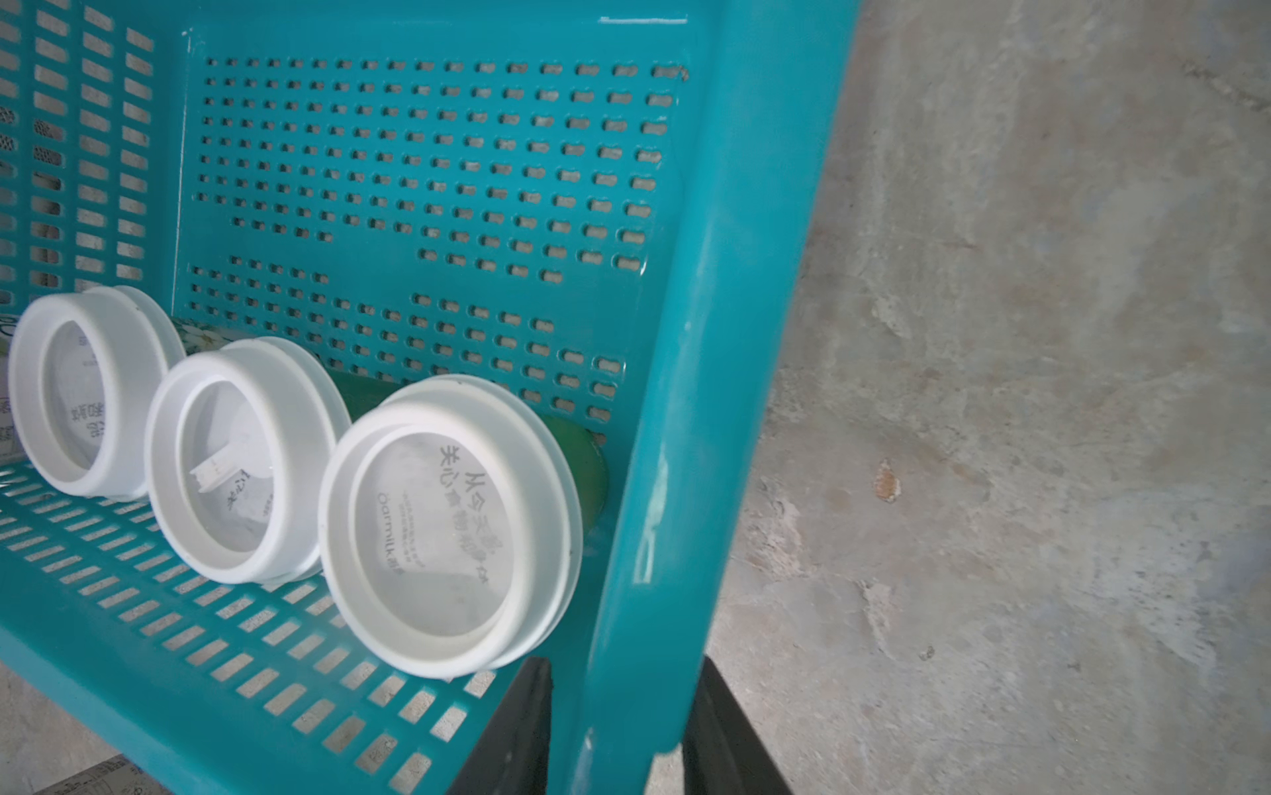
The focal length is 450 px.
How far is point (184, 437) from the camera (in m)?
0.148
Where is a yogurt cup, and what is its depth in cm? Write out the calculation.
Position in the image: (461, 498)
Opposite edges: (322, 485), (579, 570)
Span in pixels = √((579 - 322)² + (570 - 485)²) = 271 px
Actual span ≈ 7.6 cm
Distance from the camera = focal length × actual span / span in pixels = 450 × 7.6 / 271 = 12.6 cm
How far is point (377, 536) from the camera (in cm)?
12.8
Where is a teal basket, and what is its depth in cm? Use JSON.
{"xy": [500, 191], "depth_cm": 19.5}
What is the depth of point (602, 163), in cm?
17.7
